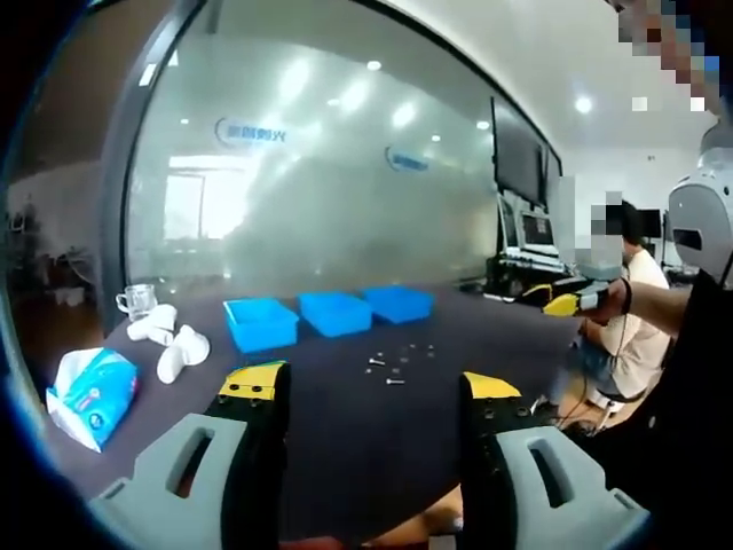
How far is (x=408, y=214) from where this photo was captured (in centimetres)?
100.8

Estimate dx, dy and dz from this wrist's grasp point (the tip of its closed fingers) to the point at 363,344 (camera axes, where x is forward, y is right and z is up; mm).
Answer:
(303, -16, -95)

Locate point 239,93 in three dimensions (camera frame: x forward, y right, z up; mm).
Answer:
(552, -433, 553)

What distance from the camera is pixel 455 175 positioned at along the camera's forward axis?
45.91 inches

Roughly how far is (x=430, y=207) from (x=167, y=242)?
3.418 feet

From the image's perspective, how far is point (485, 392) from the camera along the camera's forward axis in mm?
80

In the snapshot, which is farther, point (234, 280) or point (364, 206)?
point (364, 206)

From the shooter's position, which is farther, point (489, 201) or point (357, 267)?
point (489, 201)

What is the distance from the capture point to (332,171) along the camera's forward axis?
2.588ft

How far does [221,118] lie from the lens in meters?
0.54

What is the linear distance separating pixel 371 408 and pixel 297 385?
0.345 feet

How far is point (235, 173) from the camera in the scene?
0.61 metres

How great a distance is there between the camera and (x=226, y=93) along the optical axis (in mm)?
525

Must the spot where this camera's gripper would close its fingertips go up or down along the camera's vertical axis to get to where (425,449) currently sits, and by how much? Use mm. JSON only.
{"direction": "down", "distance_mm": 128}

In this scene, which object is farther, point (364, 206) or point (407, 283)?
point (407, 283)

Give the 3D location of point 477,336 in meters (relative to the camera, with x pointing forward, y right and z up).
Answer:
(0.460, 0.215, -0.150)

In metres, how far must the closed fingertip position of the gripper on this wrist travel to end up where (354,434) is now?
0.15

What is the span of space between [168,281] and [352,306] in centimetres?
55.5

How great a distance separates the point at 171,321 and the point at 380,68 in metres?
1.19

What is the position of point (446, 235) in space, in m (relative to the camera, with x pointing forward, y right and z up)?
(1.163, 0.358, 0.143)

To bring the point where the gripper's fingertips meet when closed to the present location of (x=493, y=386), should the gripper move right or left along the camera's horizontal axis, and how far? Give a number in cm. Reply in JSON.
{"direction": "right", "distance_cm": 5.2}

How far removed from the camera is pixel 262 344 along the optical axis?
368 millimetres

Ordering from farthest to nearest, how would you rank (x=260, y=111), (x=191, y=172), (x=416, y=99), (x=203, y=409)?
1. (x=416, y=99)
2. (x=260, y=111)
3. (x=191, y=172)
4. (x=203, y=409)

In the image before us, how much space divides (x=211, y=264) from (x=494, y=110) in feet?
3.62

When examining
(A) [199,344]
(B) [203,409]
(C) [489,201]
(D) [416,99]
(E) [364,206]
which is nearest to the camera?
(B) [203,409]

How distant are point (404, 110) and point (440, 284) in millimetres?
794

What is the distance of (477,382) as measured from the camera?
8.8 centimetres
